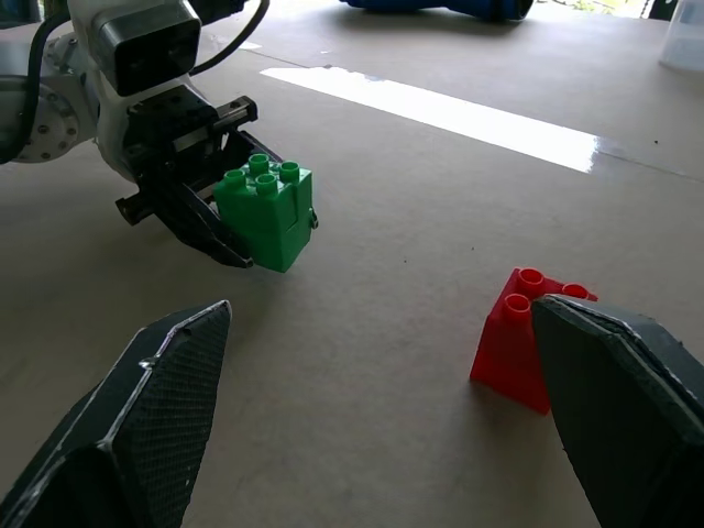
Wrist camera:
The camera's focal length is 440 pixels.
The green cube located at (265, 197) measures 1.7 inches across.
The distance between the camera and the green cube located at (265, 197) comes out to 7.2 inches.
